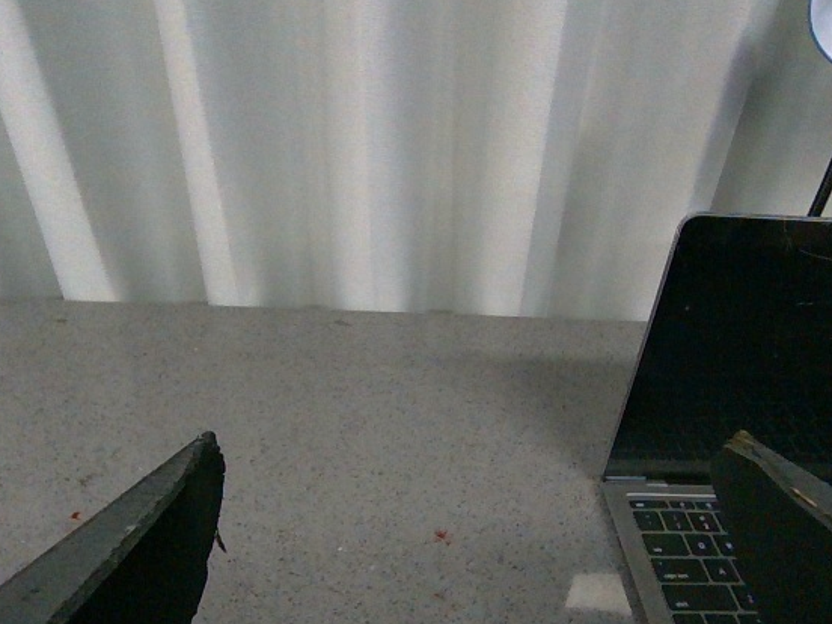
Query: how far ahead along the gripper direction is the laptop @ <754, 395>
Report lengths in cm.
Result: 23.6 cm
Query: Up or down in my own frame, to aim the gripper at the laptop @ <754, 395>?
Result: Down
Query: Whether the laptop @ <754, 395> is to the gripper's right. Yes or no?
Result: Yes
